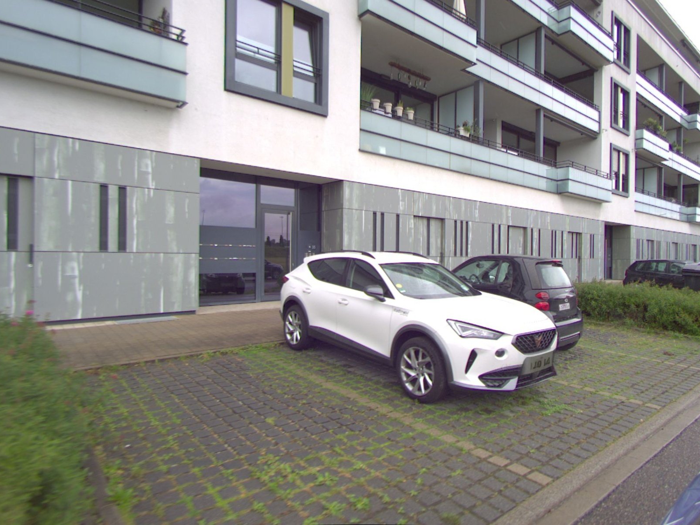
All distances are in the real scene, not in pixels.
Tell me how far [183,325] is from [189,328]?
14.0 inches

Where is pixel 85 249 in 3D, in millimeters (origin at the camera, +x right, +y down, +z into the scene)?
(-4894, -238, 8216)

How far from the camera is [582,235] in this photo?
21287 mm

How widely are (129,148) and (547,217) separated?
1660 centimetres

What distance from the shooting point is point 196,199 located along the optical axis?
1057cm

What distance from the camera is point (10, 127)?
7487mm

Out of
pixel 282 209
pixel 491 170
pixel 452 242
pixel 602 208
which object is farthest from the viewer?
pixel 602 208

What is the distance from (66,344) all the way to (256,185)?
615cm

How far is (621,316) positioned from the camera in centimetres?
993

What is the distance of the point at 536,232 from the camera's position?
60.1 feet

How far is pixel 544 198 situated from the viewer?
737 inches

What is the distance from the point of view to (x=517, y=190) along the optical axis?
17.3 meters

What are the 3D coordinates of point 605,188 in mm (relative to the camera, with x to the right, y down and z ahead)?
(12918, -3606, 21461)

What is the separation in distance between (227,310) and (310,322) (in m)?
4.25

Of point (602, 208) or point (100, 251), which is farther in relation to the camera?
point (602, 208)

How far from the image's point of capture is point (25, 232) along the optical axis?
25.5 ft

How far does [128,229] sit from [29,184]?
66.1 inches

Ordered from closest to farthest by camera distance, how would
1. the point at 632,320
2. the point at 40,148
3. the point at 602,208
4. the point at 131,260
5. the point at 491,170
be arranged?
1. the point at 40,148
2. the point at 131,260
3. the point at 632,320
4. the point at 491,170
5. the point at 602,208

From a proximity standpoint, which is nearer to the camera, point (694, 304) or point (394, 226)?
point (694, 304)

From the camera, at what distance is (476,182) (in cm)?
1557

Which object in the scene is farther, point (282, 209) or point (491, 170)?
point (491, 170)

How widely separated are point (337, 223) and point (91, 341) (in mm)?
7058

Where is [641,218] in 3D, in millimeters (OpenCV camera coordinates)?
(17894, -2581, 26076)
